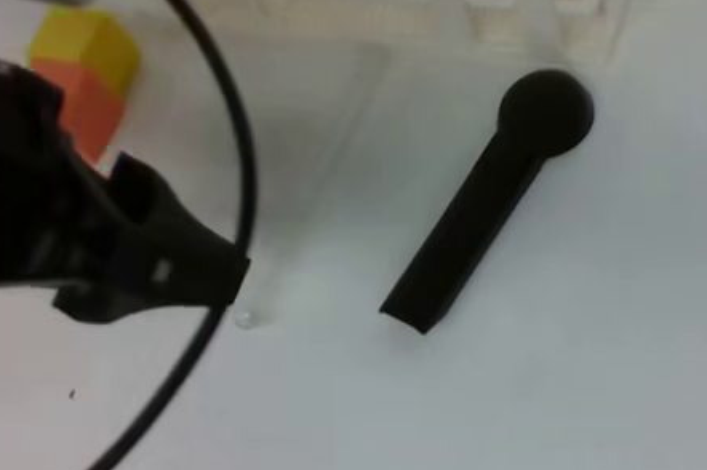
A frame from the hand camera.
[INFO] the round knob real width: 4.2 cm
[INFO] Euclidean distance the yellow-and-orange block near (x=87, y=67) to the test tube near (x=320, y=187): 12.3 cm
